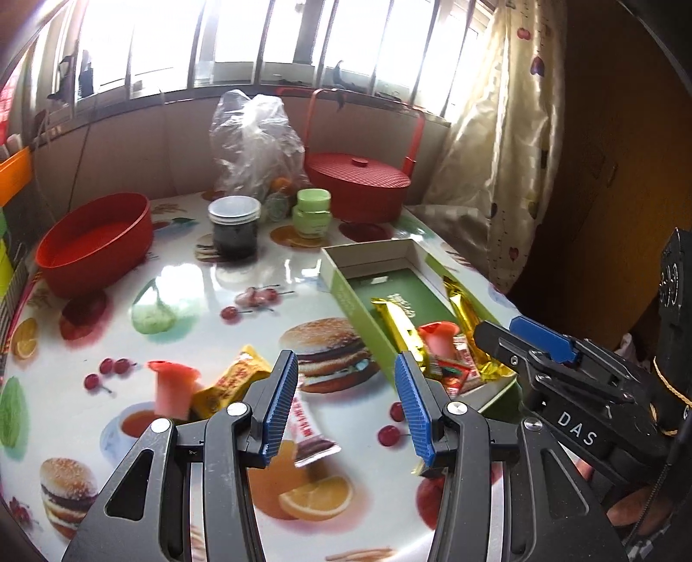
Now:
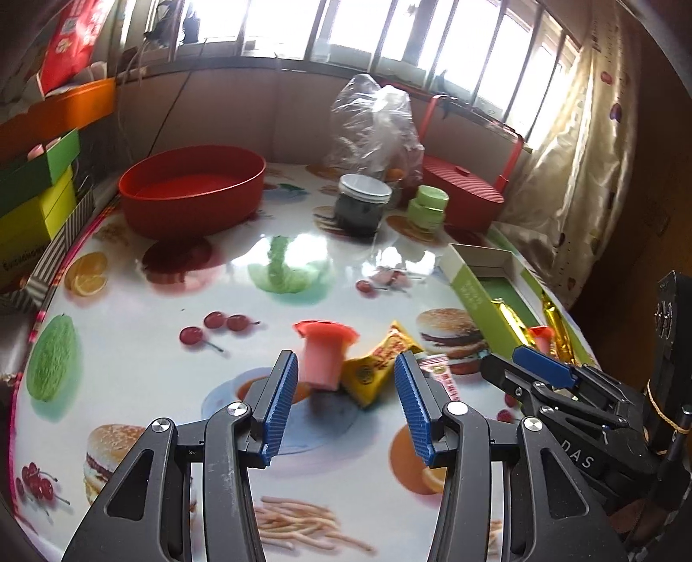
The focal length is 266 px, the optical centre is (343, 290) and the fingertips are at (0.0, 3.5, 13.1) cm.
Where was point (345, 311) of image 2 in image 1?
[205, 342]
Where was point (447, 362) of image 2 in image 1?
[304, 383]
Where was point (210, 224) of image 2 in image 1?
[106, 276]
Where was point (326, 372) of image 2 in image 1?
[168, 407]
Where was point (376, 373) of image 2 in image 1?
[221, 402]
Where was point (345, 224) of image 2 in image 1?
[222, 249]
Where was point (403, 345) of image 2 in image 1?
[247, 372]
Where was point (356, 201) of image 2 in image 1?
[223, 225]
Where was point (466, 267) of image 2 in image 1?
[337, 270]
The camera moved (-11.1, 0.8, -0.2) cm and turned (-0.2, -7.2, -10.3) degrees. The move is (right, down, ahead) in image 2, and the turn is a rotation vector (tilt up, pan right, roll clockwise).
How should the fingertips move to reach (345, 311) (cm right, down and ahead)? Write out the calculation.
In image 1: (205, 342)
Lens distortion: too large to triangulate
Depth by eye ≈ 24.9 cm
Right of the camera = (x - centre x) · depth / focal length = (345 - 343) · 24.9 / 266 = 0.2 cm
Down from the camera = (y - centre y) · depth / focal length = (311 - 290) · 24.9 / 266 = 2.0 cm
Offset = (right, down, depth) - fingertips = (0.2, 2.0, 24.9) - (0.0, 3.5, 13.1) = (0.2, -1.5, 11.8) cm
Between the fingers? no
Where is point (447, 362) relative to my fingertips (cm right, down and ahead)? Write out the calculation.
In image 1: (304, 383)
Lens distortion: too large to triangulate
Depth by eye ≈ 21.2 cm
Right of the camera ≈ 9.0 cm
Down from the camera ≈ 6.3 cm
Offset = (right, down, depth) - fingertips = (9.0, 6.3, 21.2) - (0.0, 3.5, 13.1) = (9.0, 2.8, 8.1) cm
Between the fingers? no
